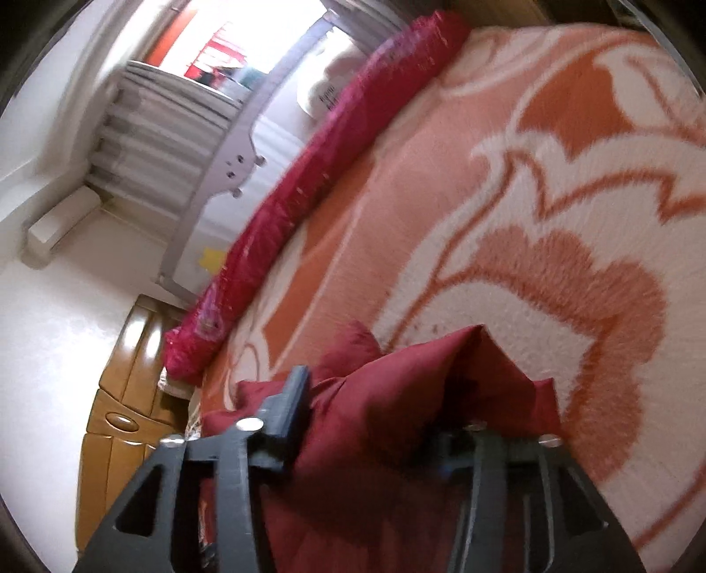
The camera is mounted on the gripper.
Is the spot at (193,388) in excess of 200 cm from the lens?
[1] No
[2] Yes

1

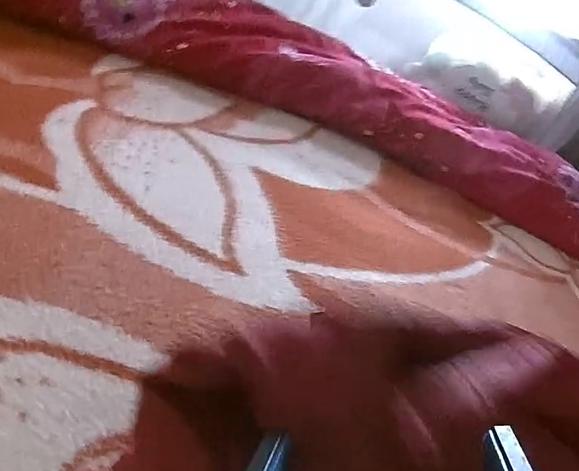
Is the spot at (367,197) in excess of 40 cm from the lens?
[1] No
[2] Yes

2

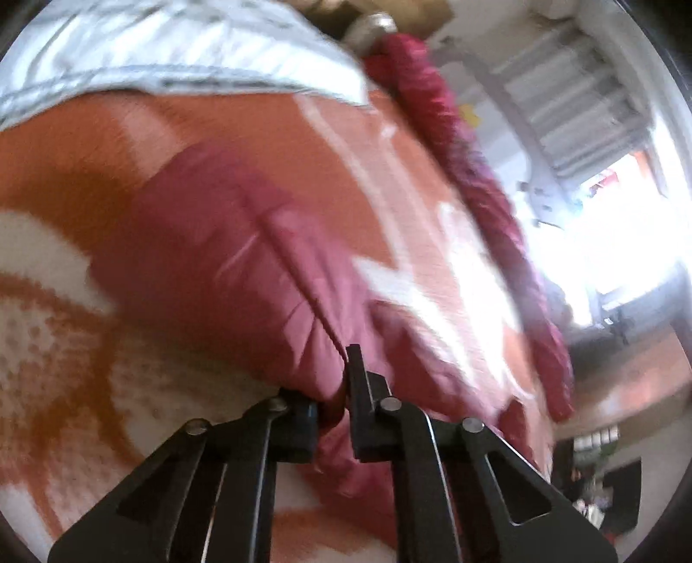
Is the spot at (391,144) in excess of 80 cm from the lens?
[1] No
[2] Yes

1

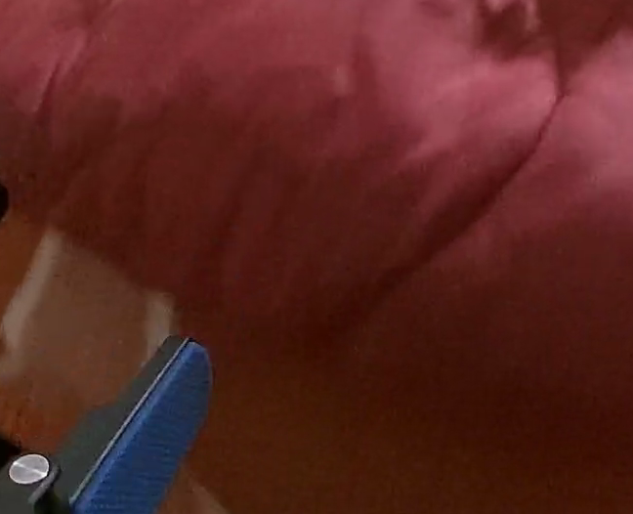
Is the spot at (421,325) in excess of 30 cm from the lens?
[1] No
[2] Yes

1

